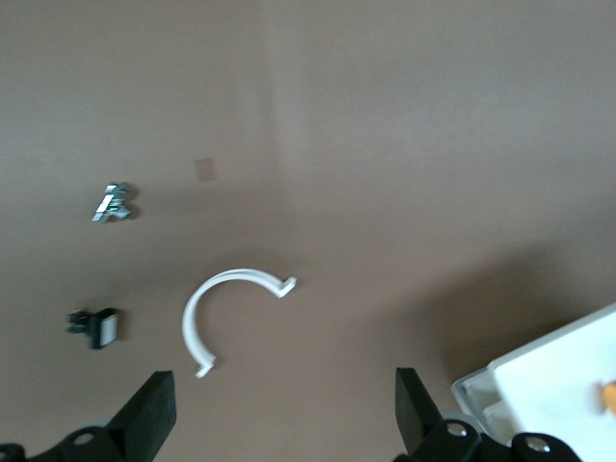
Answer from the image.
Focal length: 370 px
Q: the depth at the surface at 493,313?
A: Around 22.1 inches.
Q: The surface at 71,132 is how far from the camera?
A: 18.9 inches, roughly.
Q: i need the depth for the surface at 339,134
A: Approximately 19.5 inches.
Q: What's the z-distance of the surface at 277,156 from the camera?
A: The depth is 19.6 inches.
